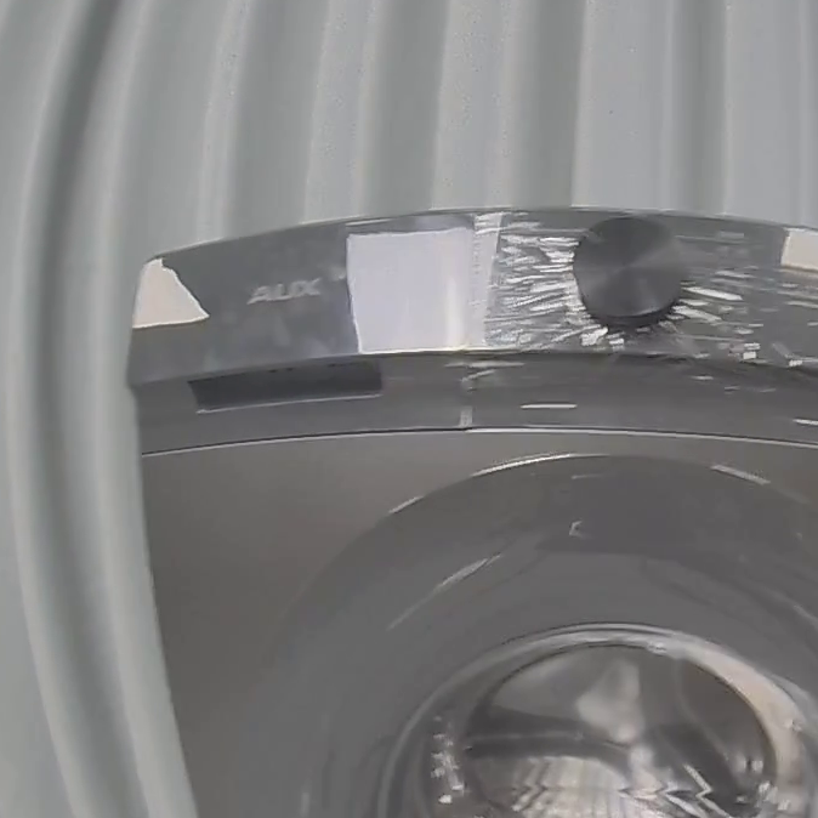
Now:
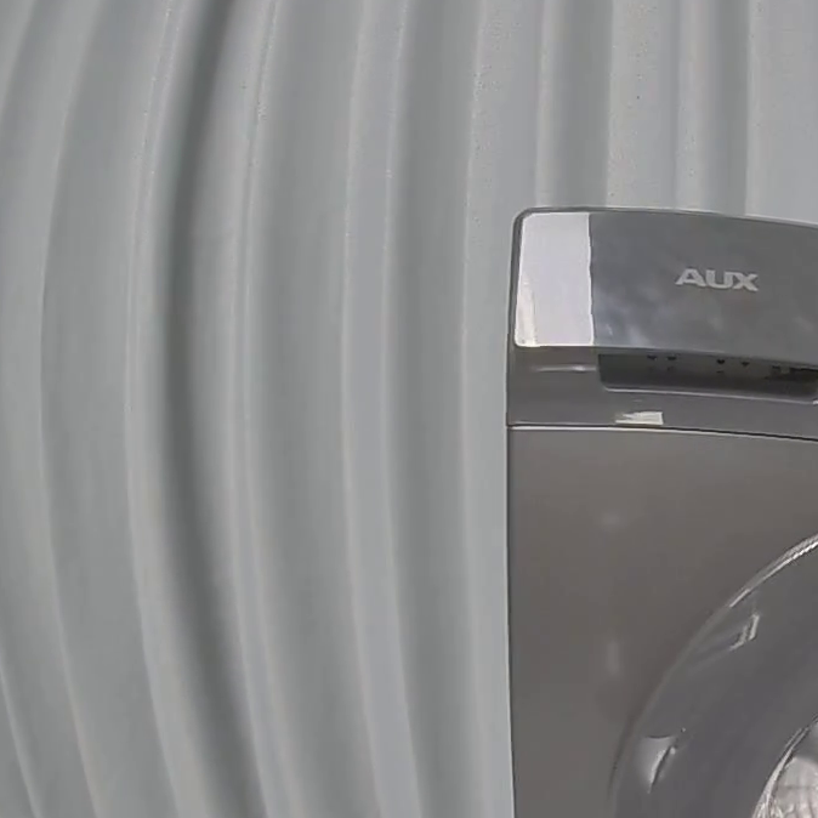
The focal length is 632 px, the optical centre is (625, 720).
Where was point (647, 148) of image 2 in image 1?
[472, 150]
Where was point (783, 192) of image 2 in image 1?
[608, 181]
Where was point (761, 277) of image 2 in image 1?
[323, 281]
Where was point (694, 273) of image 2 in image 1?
[265, 290]
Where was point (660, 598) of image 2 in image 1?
[265, 603]
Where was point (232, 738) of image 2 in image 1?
[112, 740]
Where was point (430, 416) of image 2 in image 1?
hidden
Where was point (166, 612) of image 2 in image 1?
[46, 622]
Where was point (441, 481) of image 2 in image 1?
hidden
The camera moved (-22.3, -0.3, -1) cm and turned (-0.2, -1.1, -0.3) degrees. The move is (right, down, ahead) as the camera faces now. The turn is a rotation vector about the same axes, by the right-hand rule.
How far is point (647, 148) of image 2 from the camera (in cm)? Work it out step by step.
Same point in image 1: (472, 150)
Lens distortion: too large to triangulate
Depth by eye ≈ 65.7 cm
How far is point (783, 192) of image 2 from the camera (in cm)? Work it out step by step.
Same point in image 1: (608, 181)
Lens distortion: too large to triangulate
Depth by eye ≈ 69.2 cm
